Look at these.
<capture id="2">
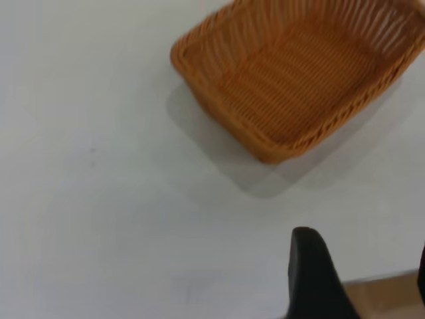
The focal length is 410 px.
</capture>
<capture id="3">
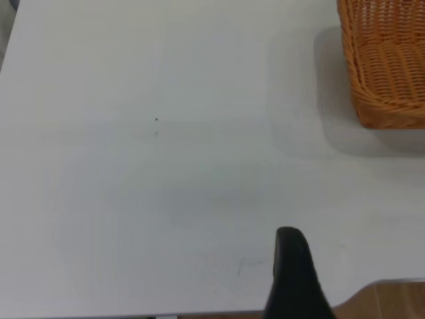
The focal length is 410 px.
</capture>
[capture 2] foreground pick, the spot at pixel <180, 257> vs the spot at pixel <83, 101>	spot at pixel <180, 257>
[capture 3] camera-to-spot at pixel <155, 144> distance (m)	0.488
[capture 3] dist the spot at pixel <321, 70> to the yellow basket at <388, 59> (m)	0.083
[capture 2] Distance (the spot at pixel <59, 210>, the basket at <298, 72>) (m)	0.347
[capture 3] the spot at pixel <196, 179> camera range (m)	0.465
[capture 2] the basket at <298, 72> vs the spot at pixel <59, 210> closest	spot at pixel <59, 210>
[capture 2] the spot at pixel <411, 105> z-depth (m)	0.541
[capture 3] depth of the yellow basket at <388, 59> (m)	0.521
